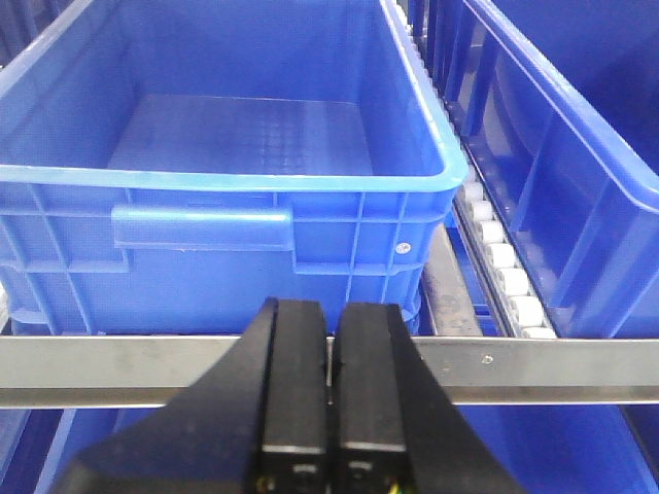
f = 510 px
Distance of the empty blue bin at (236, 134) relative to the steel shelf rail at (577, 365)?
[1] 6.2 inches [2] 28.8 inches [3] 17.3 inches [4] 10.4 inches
[3] 17.3 inches

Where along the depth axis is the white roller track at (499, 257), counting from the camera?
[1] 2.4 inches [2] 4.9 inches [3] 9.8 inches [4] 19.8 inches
[4] 19.8 inches

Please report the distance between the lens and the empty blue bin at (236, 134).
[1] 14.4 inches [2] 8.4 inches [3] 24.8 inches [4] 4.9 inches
[3] 24.8 inches

